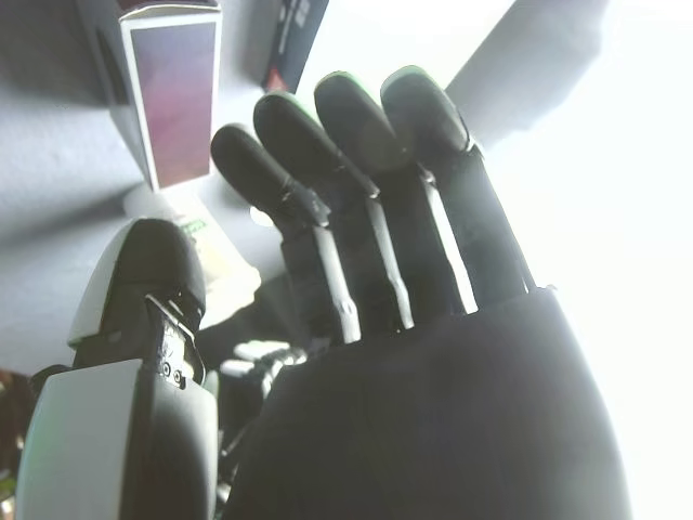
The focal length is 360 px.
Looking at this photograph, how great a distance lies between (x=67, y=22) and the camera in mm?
169

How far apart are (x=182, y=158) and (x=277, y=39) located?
107 mm

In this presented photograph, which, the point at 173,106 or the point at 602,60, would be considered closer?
the point at 173,106

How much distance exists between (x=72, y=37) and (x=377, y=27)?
171 millimetres

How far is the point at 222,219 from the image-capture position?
0.457m

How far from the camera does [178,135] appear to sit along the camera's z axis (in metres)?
0.183

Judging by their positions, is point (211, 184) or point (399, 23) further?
point (211, 184)

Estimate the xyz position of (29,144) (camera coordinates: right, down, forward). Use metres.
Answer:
(-0.220, -0.085, 0.224)

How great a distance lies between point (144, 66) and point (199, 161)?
7.8cm

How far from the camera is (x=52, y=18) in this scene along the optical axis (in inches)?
6.44

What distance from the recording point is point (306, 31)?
0.211m

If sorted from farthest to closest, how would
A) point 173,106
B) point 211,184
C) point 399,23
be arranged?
1. point 211,184
2. point 399,23
3. point 173,106

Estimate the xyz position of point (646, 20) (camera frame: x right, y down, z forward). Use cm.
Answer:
(27.1, -25.2, 34.0)

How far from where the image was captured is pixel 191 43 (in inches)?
5.54

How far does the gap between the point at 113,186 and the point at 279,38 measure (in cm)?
19.1

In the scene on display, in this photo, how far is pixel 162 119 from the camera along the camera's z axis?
0.168 meters

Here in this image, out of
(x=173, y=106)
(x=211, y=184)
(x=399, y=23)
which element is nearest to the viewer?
(x=173, y=106)

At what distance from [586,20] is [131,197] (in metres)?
0.484

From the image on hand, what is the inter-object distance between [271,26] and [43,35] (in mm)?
125

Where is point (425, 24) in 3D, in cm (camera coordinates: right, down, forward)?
(3.8, -17.8, 25.0)

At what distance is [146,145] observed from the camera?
177mm

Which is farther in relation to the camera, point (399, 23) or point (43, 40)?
point (399, 23)

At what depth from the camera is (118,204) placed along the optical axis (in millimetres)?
326
